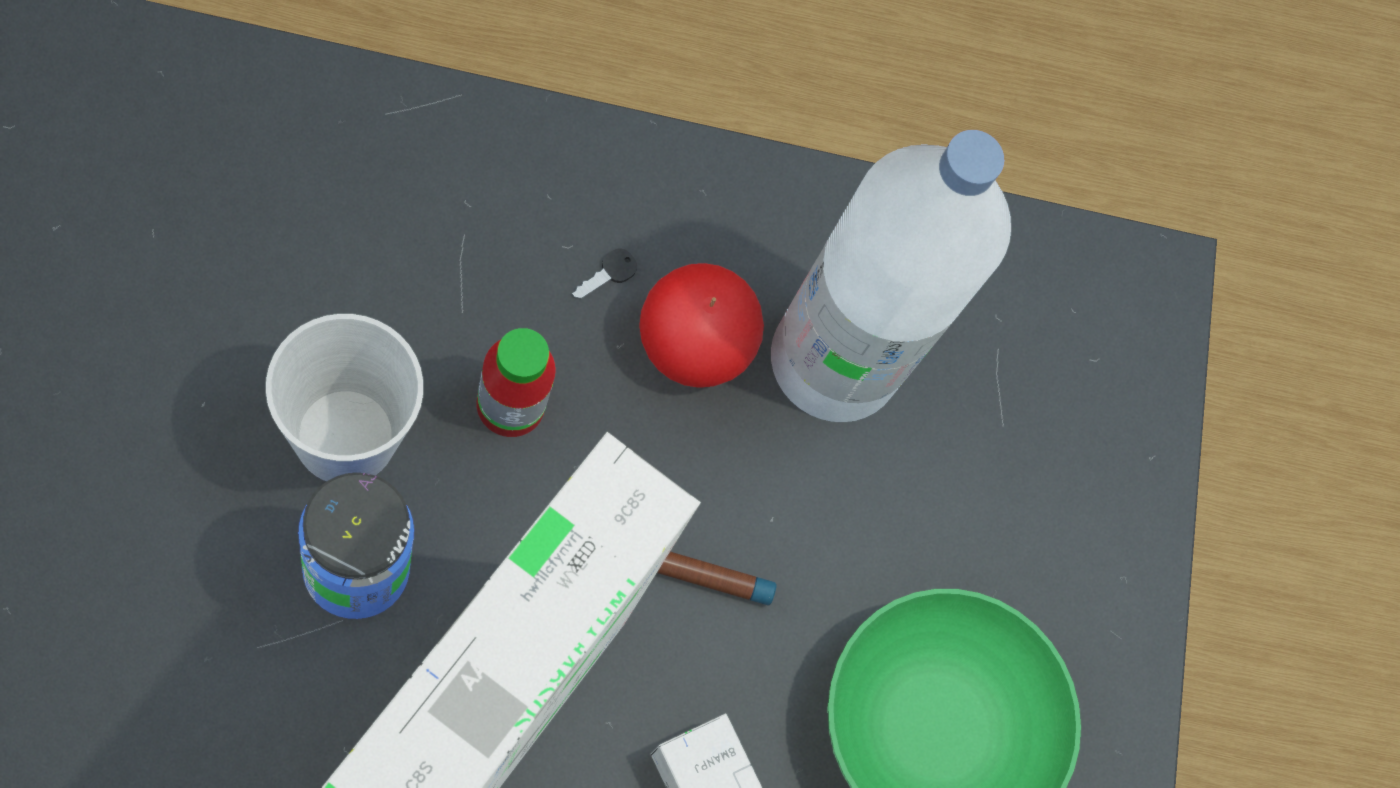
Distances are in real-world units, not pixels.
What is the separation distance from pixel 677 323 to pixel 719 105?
1016 mm

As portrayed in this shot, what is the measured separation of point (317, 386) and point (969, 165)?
1.443ft

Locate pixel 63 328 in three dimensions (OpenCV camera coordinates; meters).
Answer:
(-0.393, -0.040, 1.220)

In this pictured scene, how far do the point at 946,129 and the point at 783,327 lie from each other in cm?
103.4

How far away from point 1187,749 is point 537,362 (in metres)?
1.140

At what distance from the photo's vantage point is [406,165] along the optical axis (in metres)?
1.292

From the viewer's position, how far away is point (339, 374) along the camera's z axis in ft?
3.974

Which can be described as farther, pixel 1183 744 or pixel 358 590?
pixel 1183 744

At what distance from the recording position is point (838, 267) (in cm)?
111.7

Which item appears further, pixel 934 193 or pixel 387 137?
pixel 387 137

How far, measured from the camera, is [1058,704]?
1216mm

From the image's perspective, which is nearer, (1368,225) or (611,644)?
(611,644)

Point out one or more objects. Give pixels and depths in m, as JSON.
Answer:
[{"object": "cup", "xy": [344, 393], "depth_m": 1.232}]

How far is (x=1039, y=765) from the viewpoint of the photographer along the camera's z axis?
1213mm

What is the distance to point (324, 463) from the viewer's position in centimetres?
114.2

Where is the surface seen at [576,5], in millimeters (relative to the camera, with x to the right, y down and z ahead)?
(-138, -433, 2204)

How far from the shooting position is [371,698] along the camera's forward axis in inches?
46.46

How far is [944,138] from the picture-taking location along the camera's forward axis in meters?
2.228
